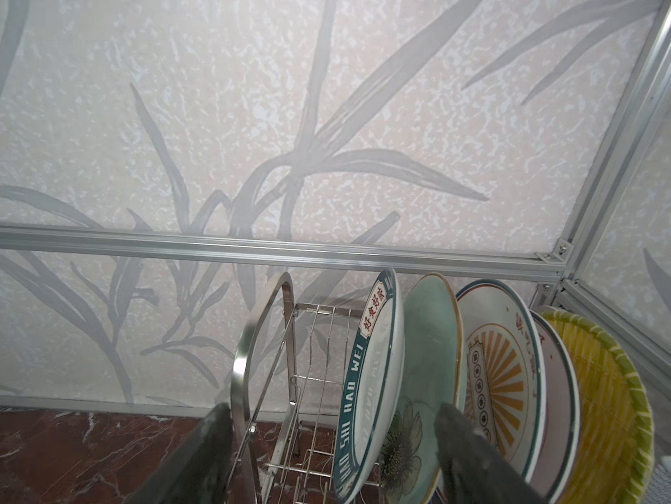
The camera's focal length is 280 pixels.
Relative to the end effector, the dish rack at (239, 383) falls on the left.
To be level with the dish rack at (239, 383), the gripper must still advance 11.1 centimetres.
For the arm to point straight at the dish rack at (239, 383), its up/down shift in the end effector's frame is 11.5 centimetres down.
